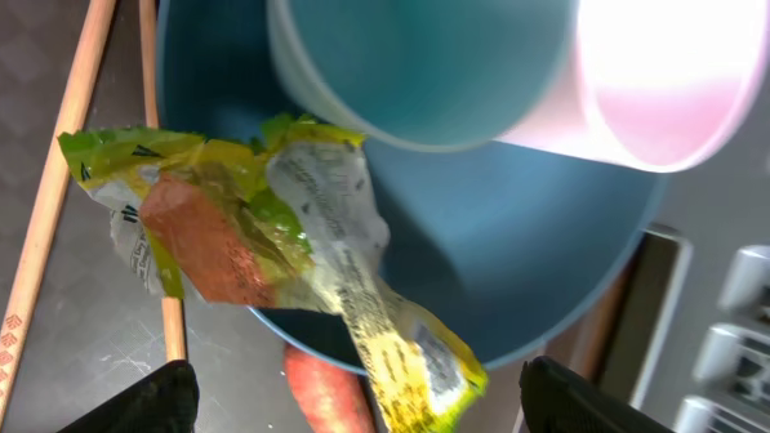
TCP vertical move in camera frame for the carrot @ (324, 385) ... down
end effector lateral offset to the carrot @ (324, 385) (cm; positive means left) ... +1.4
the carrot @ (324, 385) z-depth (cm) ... 17.4
